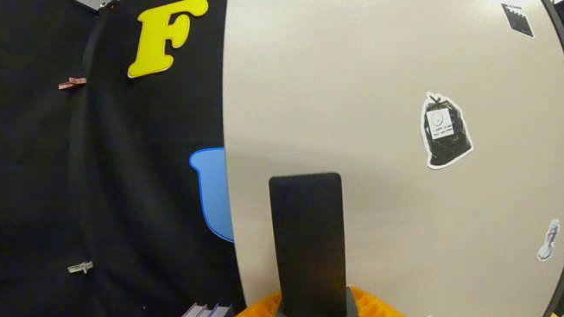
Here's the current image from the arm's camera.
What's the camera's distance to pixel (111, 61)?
About 812 millimetres from the camera.

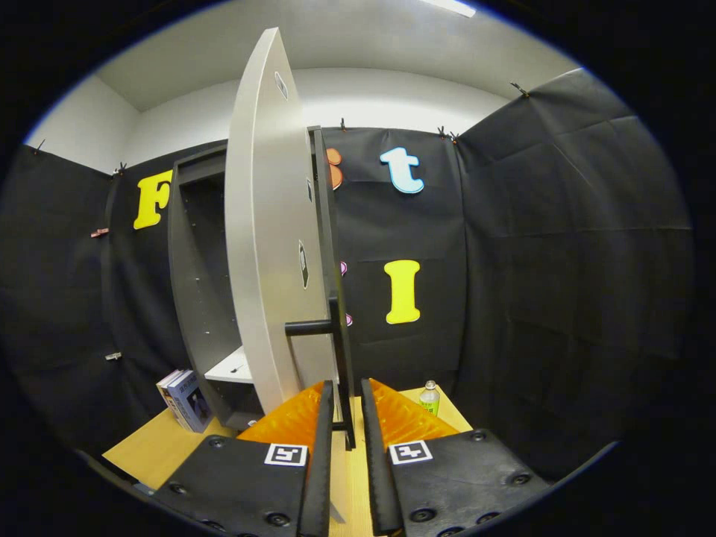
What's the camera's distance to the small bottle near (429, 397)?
About 573 millimetres from the camera.

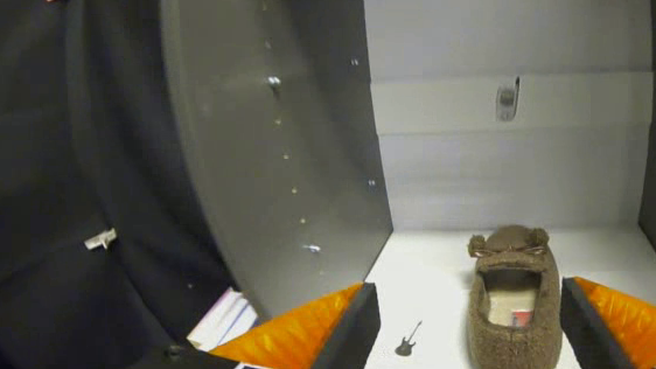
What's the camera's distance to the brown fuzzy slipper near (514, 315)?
About 299 millimetres from the camera.

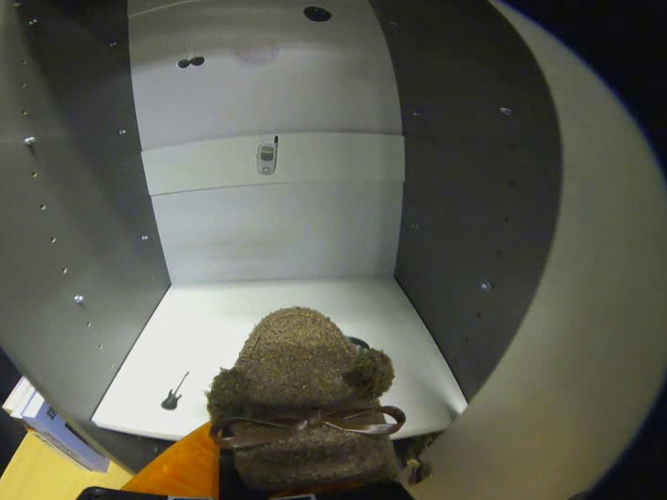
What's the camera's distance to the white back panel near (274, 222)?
About 393 millimetres from the camera.

